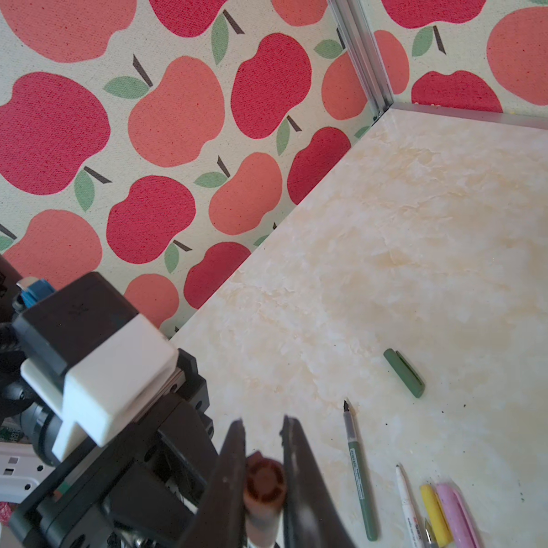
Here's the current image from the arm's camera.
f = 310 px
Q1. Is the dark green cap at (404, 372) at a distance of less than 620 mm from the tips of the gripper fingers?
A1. yes

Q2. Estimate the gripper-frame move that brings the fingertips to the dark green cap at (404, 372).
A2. right: 164 mm / down: 178 mm / forward: 195 mm

